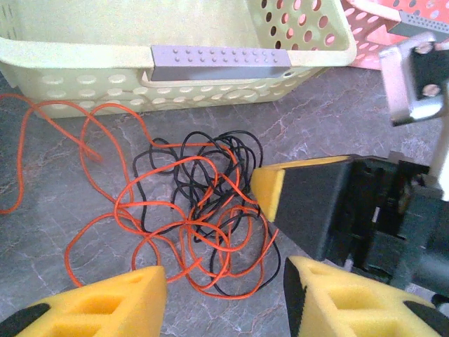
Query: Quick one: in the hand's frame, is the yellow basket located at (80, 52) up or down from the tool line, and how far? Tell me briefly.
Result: Roughly 2.6 inches up.
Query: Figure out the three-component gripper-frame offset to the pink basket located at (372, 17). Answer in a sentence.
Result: Go 4.6 inches right, 3.4 inches up and 7.2 inches forward.
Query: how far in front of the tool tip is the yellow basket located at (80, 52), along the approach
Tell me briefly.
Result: Still 1.9 inches.
